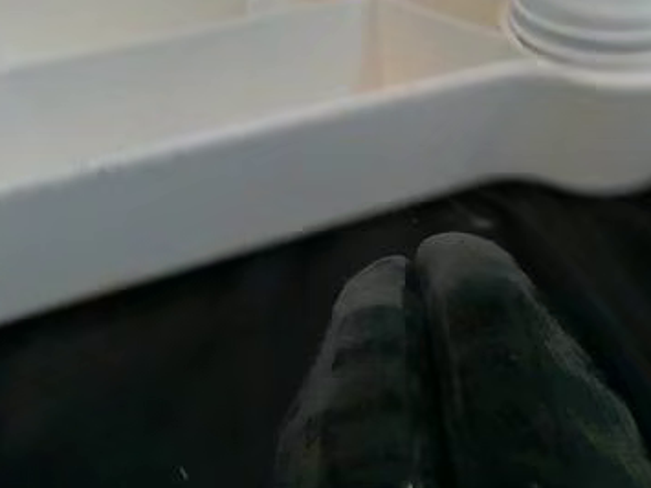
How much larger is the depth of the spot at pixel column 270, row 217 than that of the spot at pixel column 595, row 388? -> About 3.9 in
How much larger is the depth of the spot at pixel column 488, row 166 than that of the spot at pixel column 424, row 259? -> About 3.4 in
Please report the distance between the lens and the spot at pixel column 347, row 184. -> About 6.4 in
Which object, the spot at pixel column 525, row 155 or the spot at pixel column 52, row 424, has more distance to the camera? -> The spot at pixel column 525, row 155
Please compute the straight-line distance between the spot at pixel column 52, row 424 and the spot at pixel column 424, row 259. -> About 3.6 in
